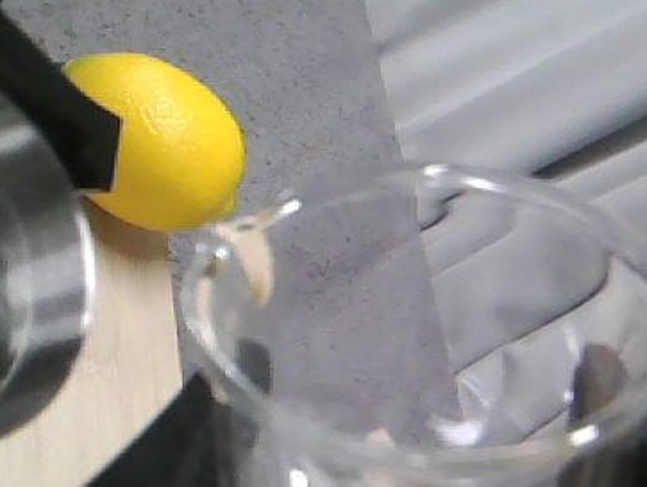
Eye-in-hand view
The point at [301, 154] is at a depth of 24.1 inches.
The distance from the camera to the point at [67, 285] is 4.9 inches.
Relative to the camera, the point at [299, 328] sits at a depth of 4.2 inches.
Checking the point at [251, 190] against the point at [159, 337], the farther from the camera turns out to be the point at [251, 190].
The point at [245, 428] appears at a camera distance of 3.6 inches.
